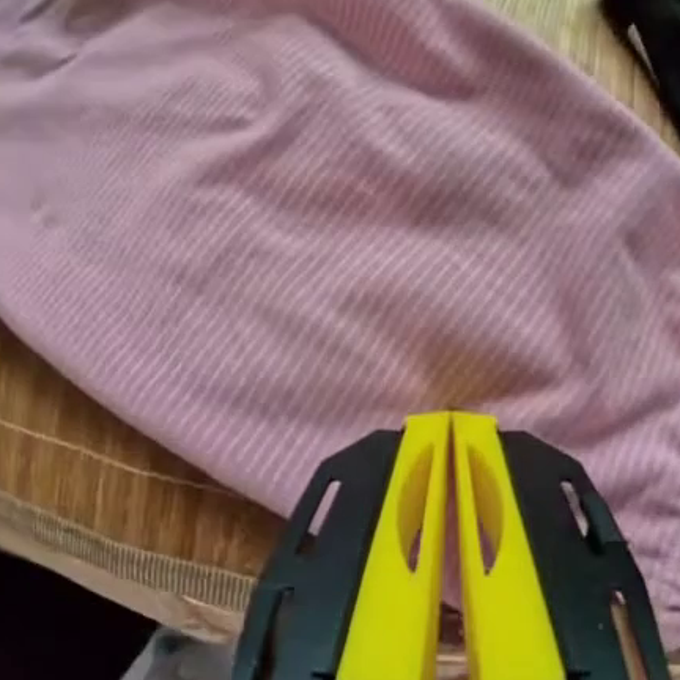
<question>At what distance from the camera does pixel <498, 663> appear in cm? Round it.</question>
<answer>Around 5 centimeters.</answer>
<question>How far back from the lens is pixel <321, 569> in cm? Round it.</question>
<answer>Around 7 centimeters.</answer>
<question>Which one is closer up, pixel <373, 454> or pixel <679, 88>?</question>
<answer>Pixel <373, 454>.</answer>
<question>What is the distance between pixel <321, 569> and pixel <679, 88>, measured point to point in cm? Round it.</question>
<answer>Around 34 centimeters.</answer>
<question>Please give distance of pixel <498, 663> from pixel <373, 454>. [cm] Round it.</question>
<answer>Around 6 centimeters.</answer>
